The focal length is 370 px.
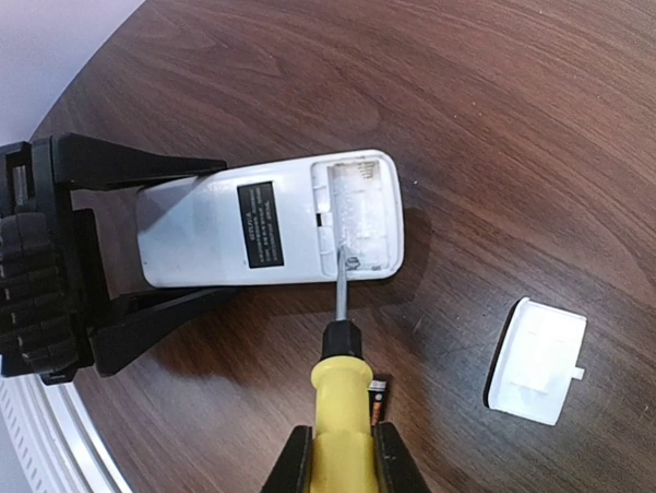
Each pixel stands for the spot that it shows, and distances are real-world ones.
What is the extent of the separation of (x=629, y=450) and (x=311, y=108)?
252 mm

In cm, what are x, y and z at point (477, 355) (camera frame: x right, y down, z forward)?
(6.5, 4.7, 14.7)

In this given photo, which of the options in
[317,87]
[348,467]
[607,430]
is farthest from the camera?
[317,87]

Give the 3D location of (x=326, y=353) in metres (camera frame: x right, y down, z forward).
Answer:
(0.000, 0.033, 0.112)

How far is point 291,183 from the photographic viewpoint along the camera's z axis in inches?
5.92

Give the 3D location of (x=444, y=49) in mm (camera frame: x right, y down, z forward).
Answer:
(73, -123, 202)

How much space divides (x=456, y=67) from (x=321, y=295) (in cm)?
15.5

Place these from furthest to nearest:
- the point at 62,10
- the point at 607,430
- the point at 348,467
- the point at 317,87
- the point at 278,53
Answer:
the point at 62,10
the point at 278,53
the point at 317,87
the point at 607,430
the point at 348,467

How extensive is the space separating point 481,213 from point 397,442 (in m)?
0.12

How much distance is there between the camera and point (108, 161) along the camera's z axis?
0.13m

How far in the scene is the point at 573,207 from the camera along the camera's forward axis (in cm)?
15.1

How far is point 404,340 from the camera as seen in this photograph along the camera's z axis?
0.523ft

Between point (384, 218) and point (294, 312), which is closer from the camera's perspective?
point (384, 218)

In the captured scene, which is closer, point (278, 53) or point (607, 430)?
point (607, 430)

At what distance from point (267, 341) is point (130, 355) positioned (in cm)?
6.9

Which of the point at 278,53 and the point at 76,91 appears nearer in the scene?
the point at 278,53

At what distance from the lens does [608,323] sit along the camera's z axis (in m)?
0.13

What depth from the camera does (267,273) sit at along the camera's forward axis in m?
0.16

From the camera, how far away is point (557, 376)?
13.0 cm

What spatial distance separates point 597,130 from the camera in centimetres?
15.6

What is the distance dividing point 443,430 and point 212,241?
0.13m

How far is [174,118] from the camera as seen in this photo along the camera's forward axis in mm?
265

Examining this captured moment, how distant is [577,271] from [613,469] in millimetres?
94
